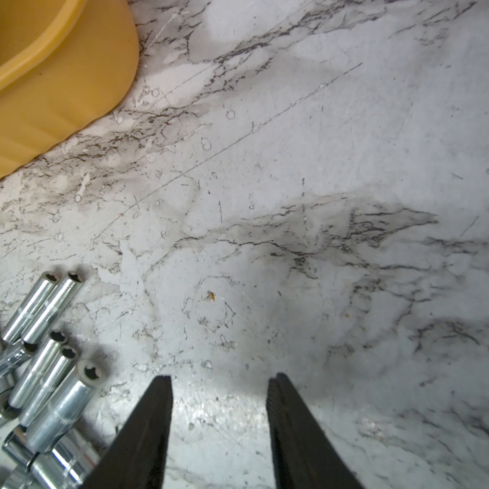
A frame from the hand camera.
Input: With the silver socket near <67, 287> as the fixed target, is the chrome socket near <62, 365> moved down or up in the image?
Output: Up.
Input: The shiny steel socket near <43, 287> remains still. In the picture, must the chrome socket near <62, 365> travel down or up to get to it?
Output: Up.
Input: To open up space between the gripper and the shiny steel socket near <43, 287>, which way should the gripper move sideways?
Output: Right.
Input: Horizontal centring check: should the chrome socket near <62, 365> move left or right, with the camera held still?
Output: Right.
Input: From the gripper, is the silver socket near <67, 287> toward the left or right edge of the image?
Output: Left.
